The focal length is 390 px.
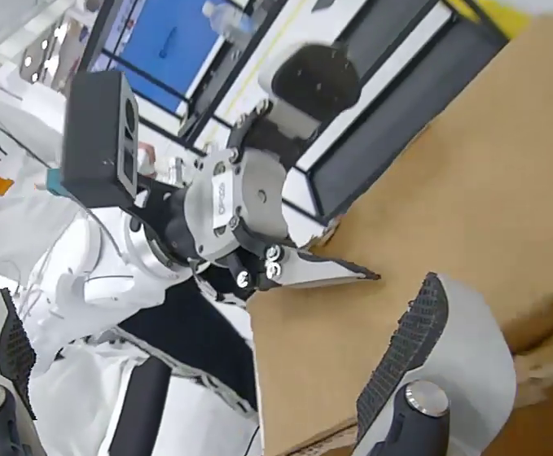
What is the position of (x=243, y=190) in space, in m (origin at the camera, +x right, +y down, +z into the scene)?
(-0.023, -0.023, 0.236)

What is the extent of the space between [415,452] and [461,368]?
0.070 feet

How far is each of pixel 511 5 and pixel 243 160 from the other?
1.542m

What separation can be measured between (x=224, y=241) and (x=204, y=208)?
0.092 ft

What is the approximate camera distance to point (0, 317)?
8.7 cm

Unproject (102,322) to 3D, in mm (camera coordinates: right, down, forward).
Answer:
(-176, 92, 361)

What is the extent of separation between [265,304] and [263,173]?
99 mm

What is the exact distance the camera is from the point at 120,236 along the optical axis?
30.2 cm

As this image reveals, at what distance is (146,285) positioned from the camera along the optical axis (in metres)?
0.315

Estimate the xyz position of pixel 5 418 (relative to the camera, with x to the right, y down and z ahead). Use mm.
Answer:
(-51, 36, 63)

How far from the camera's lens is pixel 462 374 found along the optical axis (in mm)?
81

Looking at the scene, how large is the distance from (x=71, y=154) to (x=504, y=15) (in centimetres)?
160.5

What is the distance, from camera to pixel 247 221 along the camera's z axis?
0.234 m

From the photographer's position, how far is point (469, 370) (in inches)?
3.22

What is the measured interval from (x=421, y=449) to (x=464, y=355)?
0.91 inches

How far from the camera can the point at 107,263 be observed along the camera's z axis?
31.7 cm

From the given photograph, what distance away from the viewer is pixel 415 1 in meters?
1.153

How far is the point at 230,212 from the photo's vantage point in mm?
236
